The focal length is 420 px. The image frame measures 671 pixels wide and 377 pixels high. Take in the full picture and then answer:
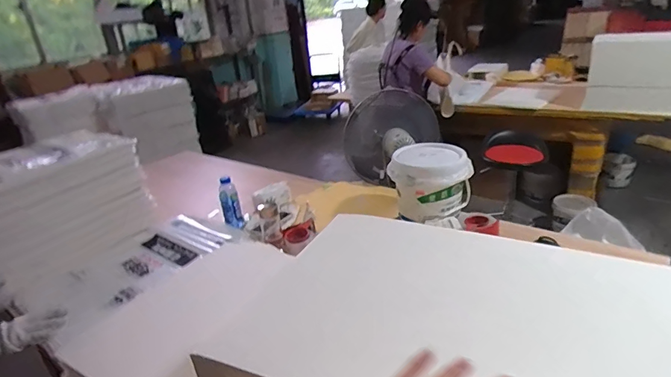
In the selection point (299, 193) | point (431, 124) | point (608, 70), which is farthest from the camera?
point (608, 70)

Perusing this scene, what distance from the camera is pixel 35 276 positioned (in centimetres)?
138.9

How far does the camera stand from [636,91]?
2.306 metres

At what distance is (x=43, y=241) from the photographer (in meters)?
1.389

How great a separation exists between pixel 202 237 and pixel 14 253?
58.0 cm

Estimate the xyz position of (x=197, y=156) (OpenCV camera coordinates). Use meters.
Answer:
(-0.888, -0.204, 2.682)

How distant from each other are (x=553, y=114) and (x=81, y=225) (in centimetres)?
251.7

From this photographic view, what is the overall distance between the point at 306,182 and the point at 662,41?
1.910m

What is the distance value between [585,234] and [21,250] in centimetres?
189.5

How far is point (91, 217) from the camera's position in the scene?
1476mm

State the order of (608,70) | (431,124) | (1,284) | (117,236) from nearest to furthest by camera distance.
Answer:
1. (1,284)
2. (117,236)
3. (431,124)
4. (608,70)

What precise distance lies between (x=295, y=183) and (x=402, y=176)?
0.596m

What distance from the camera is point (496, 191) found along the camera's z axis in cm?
236.1

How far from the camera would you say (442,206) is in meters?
1.391

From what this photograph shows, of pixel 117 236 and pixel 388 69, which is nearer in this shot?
pixel 117 236

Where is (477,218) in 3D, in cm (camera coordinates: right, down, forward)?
(49.4, 10.5, 144.2)

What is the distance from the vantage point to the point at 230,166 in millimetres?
2569

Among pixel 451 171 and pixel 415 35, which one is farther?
pixel 415 35

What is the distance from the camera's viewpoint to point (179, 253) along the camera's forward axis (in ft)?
4.742

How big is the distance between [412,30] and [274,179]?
1381 millimetres

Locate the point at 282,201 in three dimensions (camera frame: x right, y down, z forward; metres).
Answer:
(-0.220, 0.054, 1.739)

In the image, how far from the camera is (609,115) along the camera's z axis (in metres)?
2.435
